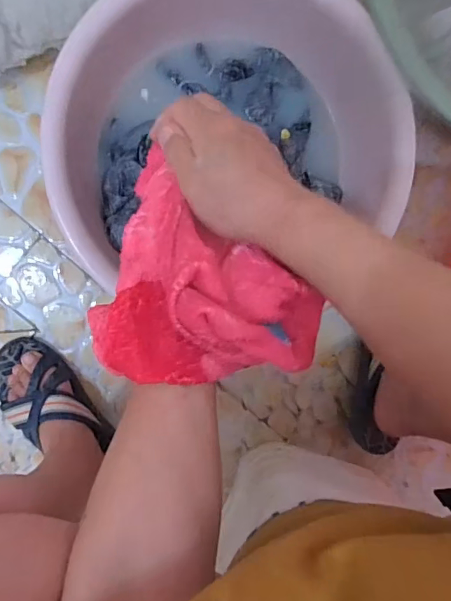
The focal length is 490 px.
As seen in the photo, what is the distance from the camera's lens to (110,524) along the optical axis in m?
0.292

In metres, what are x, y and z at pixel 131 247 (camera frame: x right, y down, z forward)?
(-0.071, -0.039, 0.360)

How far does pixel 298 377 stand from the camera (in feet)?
2.398

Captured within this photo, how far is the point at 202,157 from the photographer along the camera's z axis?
1.071 ft

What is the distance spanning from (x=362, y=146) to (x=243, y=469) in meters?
0.469

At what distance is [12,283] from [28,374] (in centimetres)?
12.6

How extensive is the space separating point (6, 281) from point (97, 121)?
24.8cm

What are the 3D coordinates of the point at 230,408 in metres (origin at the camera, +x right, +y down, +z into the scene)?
(0.005, 0.159, 0.713)

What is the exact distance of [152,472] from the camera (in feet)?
1.026

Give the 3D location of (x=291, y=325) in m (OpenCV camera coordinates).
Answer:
(0.049, 0.019, 0.372)

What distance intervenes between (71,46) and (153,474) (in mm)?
419

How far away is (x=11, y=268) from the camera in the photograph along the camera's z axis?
65.5 cm

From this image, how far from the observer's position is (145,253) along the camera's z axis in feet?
1.153

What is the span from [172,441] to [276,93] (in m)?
0.484

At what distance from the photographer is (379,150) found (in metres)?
0.576

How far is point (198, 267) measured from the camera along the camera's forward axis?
0.306m

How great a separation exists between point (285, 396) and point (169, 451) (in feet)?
1.404

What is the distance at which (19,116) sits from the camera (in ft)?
2.080
